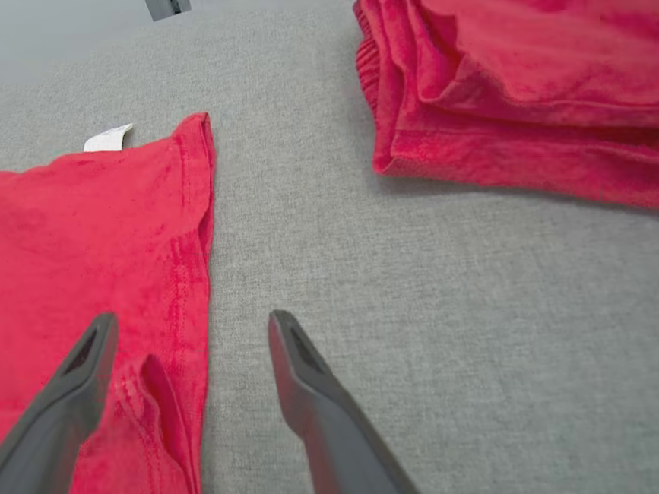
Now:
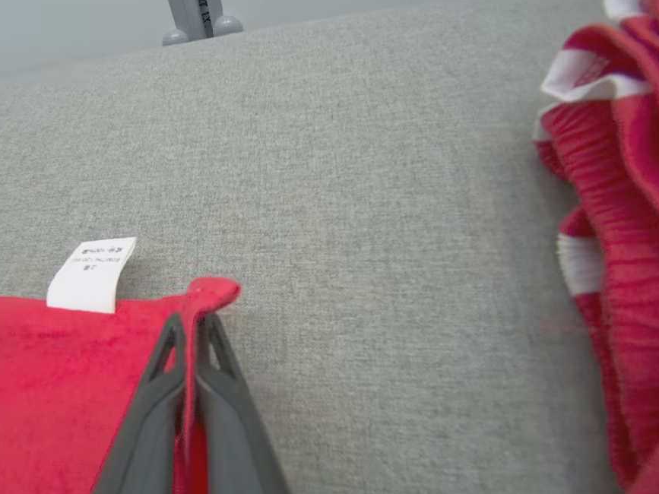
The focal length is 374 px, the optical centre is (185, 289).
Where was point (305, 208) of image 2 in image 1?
[231, 87]
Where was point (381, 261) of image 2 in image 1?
[272, 102]
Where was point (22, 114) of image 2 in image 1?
[45, 76]
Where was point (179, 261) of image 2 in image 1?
[157, 126]
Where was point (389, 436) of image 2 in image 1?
[271, 175]
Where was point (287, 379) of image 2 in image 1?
[219, 163]
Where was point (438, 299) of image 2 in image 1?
[300, 113]
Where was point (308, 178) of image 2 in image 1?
[234, 72]
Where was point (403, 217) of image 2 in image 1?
[286, 80]
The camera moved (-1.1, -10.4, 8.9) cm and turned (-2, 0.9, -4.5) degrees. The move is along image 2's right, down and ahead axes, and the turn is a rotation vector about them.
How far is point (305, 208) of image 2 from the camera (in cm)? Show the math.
Same point in image 1: (231, 87)
Lens distortion: small
Without the rotation = (231, 87) rotated by (2, -0.9, 4.5) degrees = (242, 74)
Parallax in y = 74 - 208 = -134 px
Pixels from centre = 74 - 289 = -215 px
Depth = (focal length × move down - pixels from centre × move ahead) / parallax = (374 × (-10.4) - (-215) × 8.9) / (-134) = (-3889.6 - (-1913.5)) / (-134) = -1976.1 / (-134) = 14.7 cm
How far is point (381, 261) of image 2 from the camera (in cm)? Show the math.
Same point in image 1: (272, 102)
Lens distortion: small
Without the rotation = (272, 102) rotated by (2, -0.9, 4.5) degrees = (282, 94)
Parallax in y = 94 - 261 = -167 px
Pixels from centre = 94 - 289 = -195 px
Depth = (focal length × move down - pixels from centre × move ahead) / parallax = (374 × (-10.4) - (-195) × 8.9) / (-167) = (-3889.6 - (-1735.5)) / (-167) = -2154.1 / (-167) = 12.9 cm
